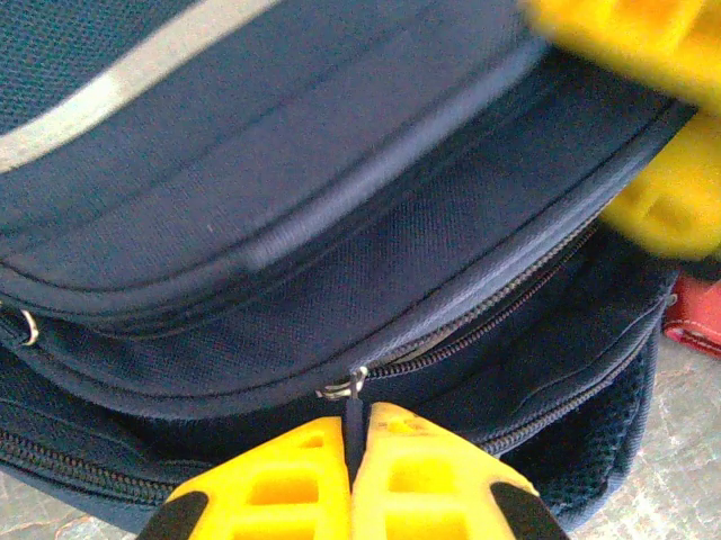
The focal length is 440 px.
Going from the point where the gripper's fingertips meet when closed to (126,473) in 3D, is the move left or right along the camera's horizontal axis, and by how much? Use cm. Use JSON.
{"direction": "left", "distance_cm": 5.6}

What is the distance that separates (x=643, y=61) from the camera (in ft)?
0.267

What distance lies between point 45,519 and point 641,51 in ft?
0.705

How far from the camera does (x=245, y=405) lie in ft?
0.296

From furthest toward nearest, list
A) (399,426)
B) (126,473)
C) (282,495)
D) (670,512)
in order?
(670,512) → (126,473) → (399,426) → (282,495)

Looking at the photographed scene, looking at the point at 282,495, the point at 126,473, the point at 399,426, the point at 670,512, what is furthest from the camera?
the point at 670,512

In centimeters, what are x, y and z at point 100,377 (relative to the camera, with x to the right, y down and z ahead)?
(-5.4, 2.2, 9.3)

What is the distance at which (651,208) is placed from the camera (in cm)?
10.4

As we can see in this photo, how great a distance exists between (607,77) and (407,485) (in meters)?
0.089

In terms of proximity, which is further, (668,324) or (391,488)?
(668,324)

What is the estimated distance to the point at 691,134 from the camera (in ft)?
0.306

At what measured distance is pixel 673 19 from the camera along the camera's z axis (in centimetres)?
7.7

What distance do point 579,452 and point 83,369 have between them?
0.142 meters

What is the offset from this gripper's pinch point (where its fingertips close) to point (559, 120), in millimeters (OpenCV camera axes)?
(43, -68, 3)

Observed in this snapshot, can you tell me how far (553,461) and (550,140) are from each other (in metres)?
0.103

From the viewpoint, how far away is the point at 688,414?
0.220 metres

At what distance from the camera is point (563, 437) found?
0.146m

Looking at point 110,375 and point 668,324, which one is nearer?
point 110,375

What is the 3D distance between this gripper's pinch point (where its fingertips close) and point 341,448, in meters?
0.020

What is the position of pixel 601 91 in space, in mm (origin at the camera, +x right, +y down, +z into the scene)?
(52, -38, 93)

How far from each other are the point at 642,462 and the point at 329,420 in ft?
0.642

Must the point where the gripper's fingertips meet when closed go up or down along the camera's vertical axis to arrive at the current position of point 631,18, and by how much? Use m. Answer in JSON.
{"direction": "up", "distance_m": 0.081}

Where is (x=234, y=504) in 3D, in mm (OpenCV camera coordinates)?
(-16, 32, 60)

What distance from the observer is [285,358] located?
3.55 inches

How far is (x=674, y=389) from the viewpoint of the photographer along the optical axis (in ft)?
0.728

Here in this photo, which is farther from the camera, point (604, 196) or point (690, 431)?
point (690, 431)
